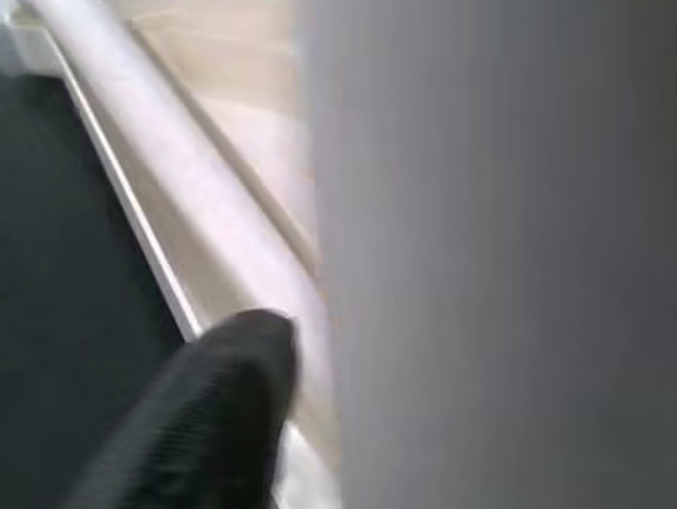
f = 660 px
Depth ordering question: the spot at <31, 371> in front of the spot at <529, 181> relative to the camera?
No
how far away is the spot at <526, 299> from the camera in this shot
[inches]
The distance from the camera to the spot at <526, 299> is 2 in.
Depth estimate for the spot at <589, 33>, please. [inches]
Along the camera's viewing axis, the spot at <589, 33> is 2 in out.
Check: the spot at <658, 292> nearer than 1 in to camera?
No
